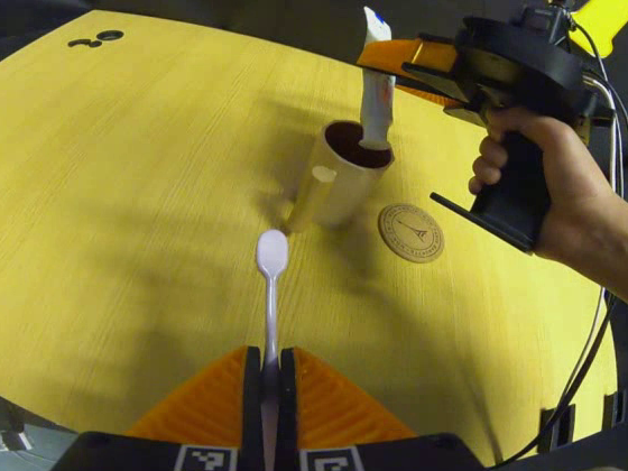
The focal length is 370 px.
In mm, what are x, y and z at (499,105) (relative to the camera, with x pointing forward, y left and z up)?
(206, -129, 94)

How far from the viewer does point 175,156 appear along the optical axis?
38.1cm

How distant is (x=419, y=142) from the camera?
55.3cm

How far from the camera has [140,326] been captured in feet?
0.873

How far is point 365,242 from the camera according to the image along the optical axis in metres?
0.396

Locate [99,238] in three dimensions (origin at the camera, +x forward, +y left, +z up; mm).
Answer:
(295, 201, -8)

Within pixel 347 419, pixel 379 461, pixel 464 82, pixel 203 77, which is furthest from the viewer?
pixel 203 77

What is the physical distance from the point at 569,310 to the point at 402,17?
0.605 meters

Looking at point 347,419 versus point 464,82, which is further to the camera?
point 464,82

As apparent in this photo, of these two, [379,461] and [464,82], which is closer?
[379,461]

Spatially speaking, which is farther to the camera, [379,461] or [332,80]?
[332,80]

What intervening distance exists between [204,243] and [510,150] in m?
0.276

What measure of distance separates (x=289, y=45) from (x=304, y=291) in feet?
1.722

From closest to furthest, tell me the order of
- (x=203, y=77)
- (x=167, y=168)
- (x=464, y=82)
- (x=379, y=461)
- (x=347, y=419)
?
(x=379, y=461), (x=347, y=419), (x=464, y=82), (x=167, y=168), (x=203, y=77)

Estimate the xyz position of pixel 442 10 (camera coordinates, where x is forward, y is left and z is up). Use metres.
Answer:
(0.465, -0.232, 0.417)

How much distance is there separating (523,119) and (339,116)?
37.2 cm

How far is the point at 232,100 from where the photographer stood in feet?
1.540

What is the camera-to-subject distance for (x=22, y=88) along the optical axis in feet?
1.173

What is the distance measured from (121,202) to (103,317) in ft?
0.452

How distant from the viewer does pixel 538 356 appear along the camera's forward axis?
1.239 feet

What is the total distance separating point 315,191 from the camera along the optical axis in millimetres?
311

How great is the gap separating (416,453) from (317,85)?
601 millimetres

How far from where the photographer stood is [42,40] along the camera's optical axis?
1.397 ft
